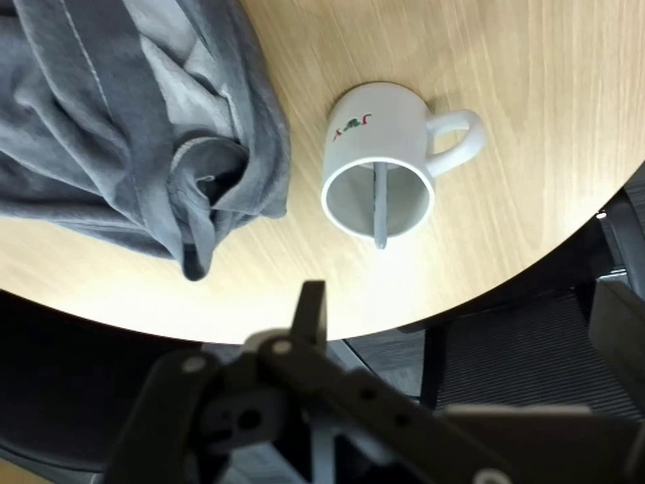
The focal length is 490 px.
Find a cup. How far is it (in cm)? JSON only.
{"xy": [375, 124], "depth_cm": 38.3}
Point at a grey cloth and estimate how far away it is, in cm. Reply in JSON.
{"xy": [100, 114], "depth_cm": 39.2}
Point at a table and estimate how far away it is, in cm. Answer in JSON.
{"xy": [570, 88], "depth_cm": 42.3}
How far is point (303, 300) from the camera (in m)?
0.140
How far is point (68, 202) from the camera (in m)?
0.463
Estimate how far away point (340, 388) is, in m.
0.093
